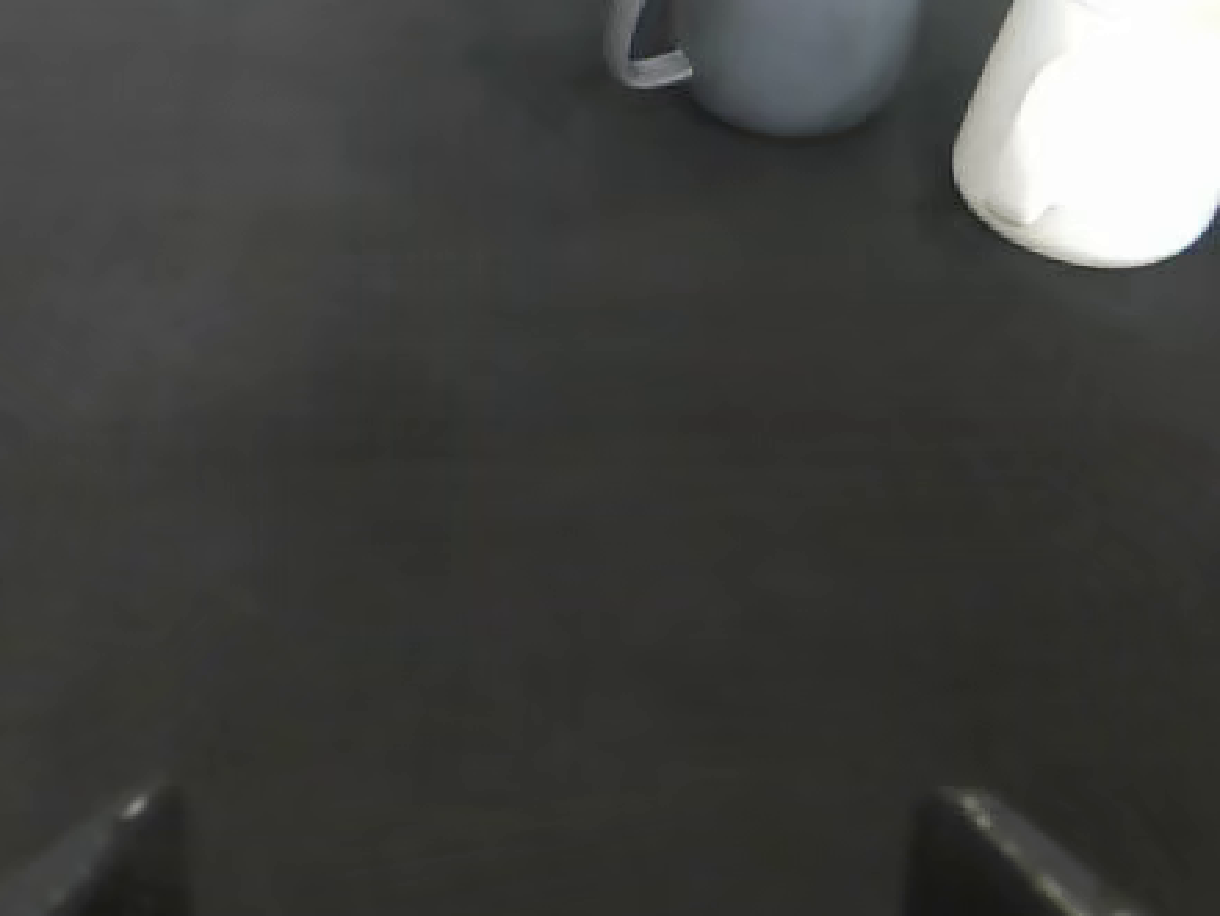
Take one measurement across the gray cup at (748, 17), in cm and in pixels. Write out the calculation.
Physical span ≈ 11.1 cm
Edges: (610, 17), (917, 17)
Span in pixels = 917 - 610 = 307 px
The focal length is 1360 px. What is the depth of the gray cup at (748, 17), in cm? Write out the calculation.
Depth = focal length · physical span / span in pixels = 1360 · 11.1 / 307 = 49.2 cm
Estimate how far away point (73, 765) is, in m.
0.319
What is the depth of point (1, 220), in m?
0.453
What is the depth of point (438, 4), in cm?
55.9
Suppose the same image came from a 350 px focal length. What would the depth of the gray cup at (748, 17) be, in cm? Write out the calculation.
Depth = focal length · physical span / span in pixels = 350 · 11.1 / 307 = 12.7 cm
